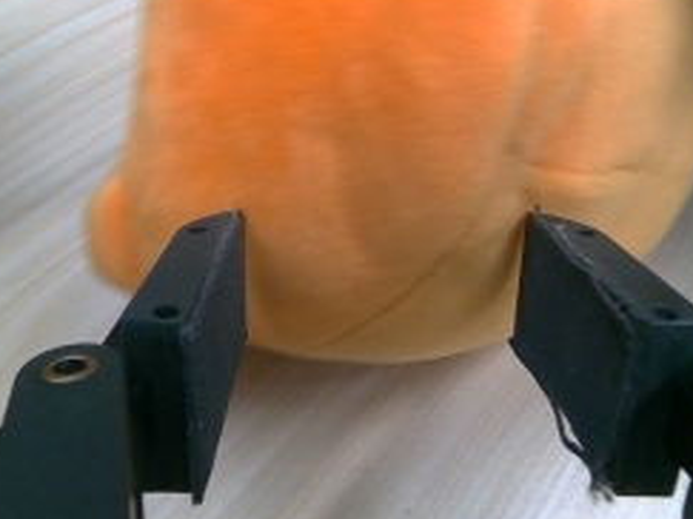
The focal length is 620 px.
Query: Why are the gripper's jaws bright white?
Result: They aren't white; the gripper's jaws are black.
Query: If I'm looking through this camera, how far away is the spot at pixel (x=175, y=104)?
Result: Close to 10.5 cm.
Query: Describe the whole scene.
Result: A soft, fuzzy orange object that looks like a plush toy sits between the two black jaws of a gripper. It is seen close up, with only part of it in view. The surface underneath is pale with a streaky, wood-like grain.
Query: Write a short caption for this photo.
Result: Orange plush between black gripper jaws
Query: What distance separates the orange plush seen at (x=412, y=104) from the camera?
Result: 11.1 cm.
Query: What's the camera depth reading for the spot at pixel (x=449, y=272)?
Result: I'd say 10.7 cm.
